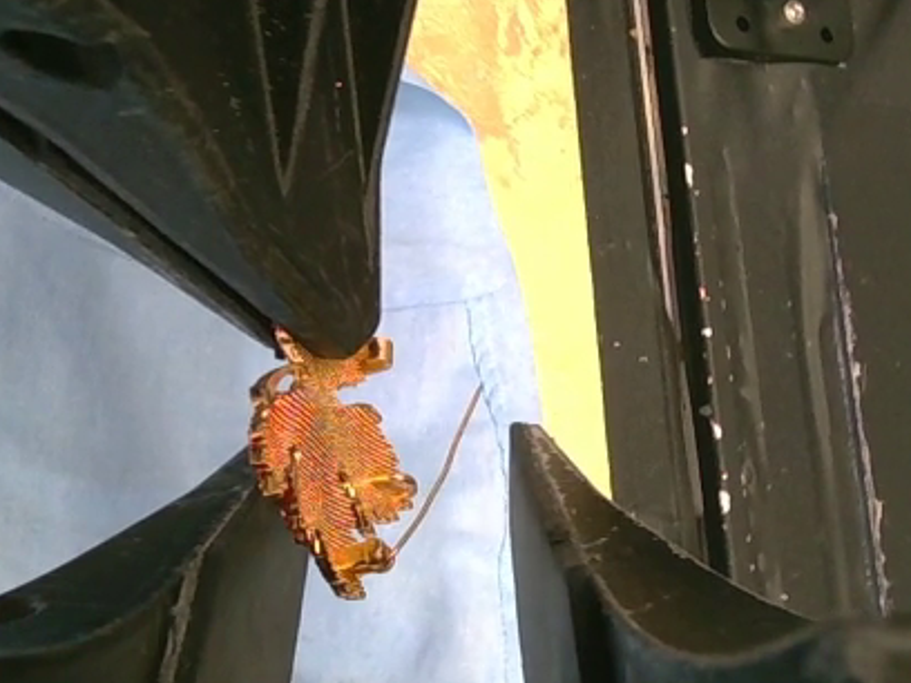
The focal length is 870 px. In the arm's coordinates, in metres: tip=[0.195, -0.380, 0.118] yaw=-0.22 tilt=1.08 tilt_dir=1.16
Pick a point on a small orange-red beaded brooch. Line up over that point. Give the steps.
Small orange-red beaded brooch: at (322, 454)
Spot straight below the gripper: (303, 451)
Error right in the picture: about -0.018 m, after correcting for the viewing angle (in raw pixels, the point is right of the landing spot)
Error up in the picture: about -0.003 m
Picture right, in the arm's axes = (cos(yaw), sin(yaw)) = (cos(-0.22), sin(-0.22)) = (0.976, -0.218)
Picture up, in the arm's axes = (-sin(yaw), cos(yaw)) = (0.218, 0.976)
Move = error right * picture right + error up * picture up = -0.018 * (0.976, -0.218) + (-0.003) * (0.218, 0.976) = (-0.018, 0.001) m
New position = tip + move = (0.195, -0.380) + (-0.018, 0.001) = (0.177, -0.379) m
Length of the move = sqrt((-0.018)^2 + 0.001^2) = 0.018 m
Lined up already (within 0.02 m)? 0.018 < 0.02, so yes
